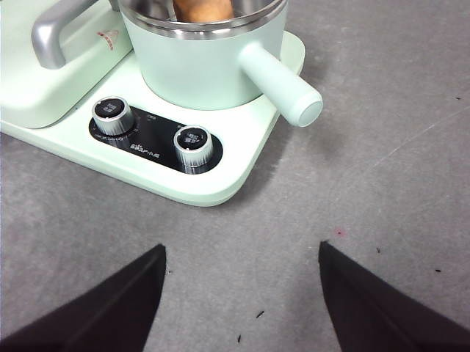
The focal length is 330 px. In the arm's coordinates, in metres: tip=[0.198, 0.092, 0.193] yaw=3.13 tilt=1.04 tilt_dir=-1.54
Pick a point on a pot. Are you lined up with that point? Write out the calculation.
Pot: pixel (214, 65)
Going straight down, the gripper lands: below the image
Error right in the image: about -0.028 m
Error up in the image: about 0.203 m
Image right, in the arm's axes = (cos(yaw), sin(yaw)) = (cos(3.13), sin(3.13)) = (-1.000, 0.012)
Image up, in the arm's axes = (-sin(yaw), cos(yaw)) = (-0.012, -1.000)
Move = error right * image right + error up * image up = -0.028 * (-1.000, 0.012) + 0.203 * (-0.012, -1.000) = (0.026, -0.203) m
Target = tip + move = (0.198, 0.092) + (0.026, -0.203) = (0.224, -0.111) m
Length of the move = sqrt(0.026^2 + (-0.203)^2) = 0.205 m
Lined up (within 0.02 m)? 0.205 >= 0.02, so no
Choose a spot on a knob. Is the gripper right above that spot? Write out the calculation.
Knob: pixel (113, 116)
Going straight down, the gripper lands: below the image
Error right in the image: about -0.124 m
Error up in the image: about 0.178 m
Image right, in the arm's axes = (cos(yaw), sin(yaw)) = (cos(3.13), sin(3.13)) = (-1.000, 0.012)
Image up, in the arm's axes = (-sin(yaw), cos(yaw)) = (-0.012, -1.000)
Move = error right * image right + error up * image up = -0.124 * (-1.000, 0.012) + 0.178 * (-0.012, -1.000) = (0.122, -0.179) m
Target = tip + move = (0.198, 0.092) + (0.122, -0.179) = (0.320, -0.087) m
Length of the move = sqrt(0.122^2 + (-0.179)^2) = 0.217 m
Lined up (within 0.02 m)? 0.217 >= 0.02, so no
